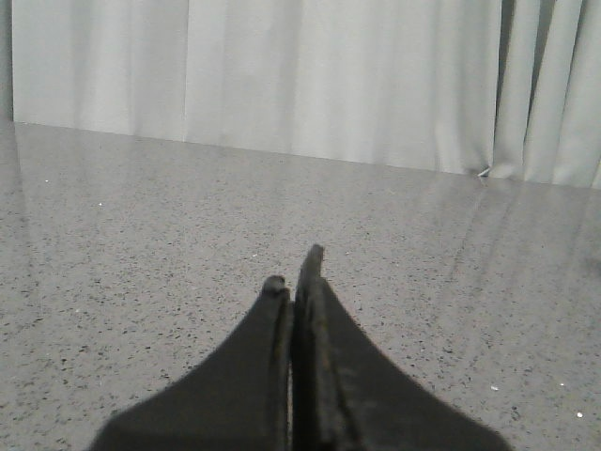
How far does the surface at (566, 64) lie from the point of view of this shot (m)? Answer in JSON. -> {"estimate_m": 0.739}
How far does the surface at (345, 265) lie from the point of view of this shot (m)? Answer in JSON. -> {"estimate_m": 0.395}
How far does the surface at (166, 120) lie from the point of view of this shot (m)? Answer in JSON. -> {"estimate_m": 0.781}
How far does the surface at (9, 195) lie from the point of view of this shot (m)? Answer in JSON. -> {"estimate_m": 0.466}
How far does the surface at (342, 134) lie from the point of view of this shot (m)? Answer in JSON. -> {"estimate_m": 0.783}
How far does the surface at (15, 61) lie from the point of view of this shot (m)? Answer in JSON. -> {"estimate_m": 0.755}
